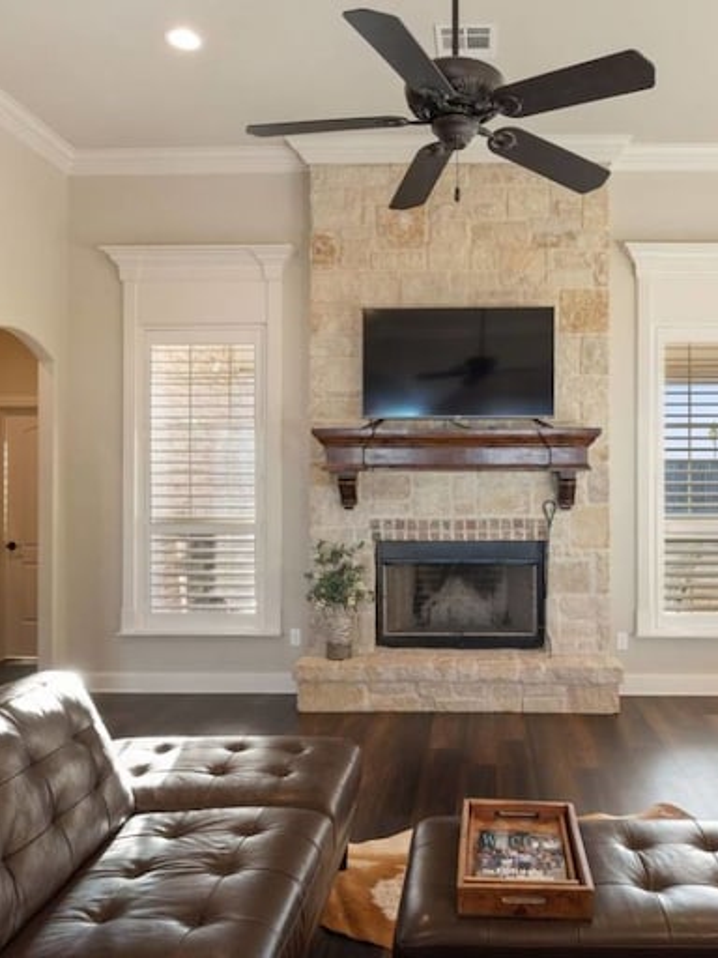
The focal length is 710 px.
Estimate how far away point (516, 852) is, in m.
1.76
